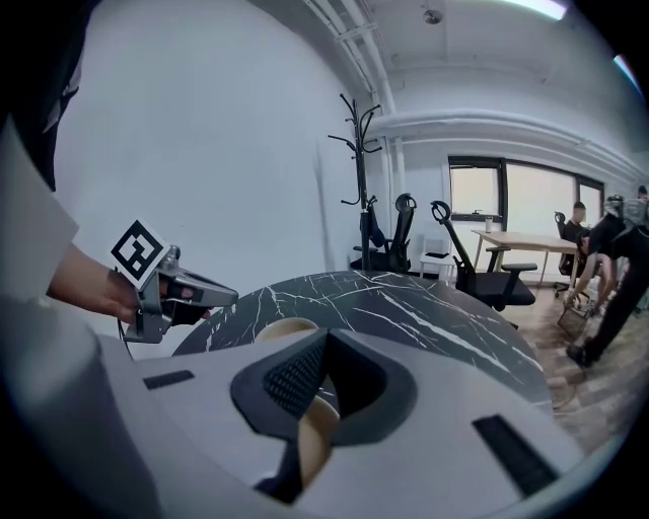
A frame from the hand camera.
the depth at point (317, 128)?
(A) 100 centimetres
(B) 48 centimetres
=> (A) 100 centimetres
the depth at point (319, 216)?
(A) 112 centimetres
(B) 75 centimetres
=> (A) 112 centimetres
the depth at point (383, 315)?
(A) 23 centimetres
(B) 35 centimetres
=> (B) 35 centimetres
